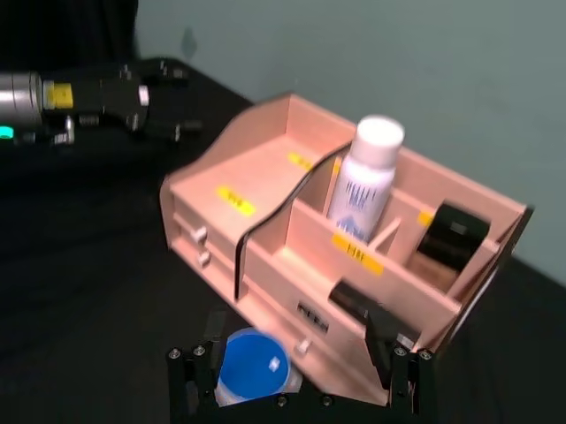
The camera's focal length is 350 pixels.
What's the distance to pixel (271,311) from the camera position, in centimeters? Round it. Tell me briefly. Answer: From the viewpoint of this photo, pixel (271,311) is 32 cm away.
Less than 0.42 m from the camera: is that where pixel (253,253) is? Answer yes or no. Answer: Yes.
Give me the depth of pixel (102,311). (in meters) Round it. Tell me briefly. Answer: The estimated depth of pixel (102,311) from the camera is 0.33 m.
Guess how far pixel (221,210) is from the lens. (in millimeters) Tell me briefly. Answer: The estimated depth of pixel (221,210) from the camera is 328 mm.
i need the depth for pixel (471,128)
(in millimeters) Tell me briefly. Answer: The distance from the camera to pixel (471,128) is 436 mm.
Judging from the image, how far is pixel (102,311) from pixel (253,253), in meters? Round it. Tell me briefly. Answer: The segment joining pixel (102,311) and pixel (253,253) has a length of 0.16 m.
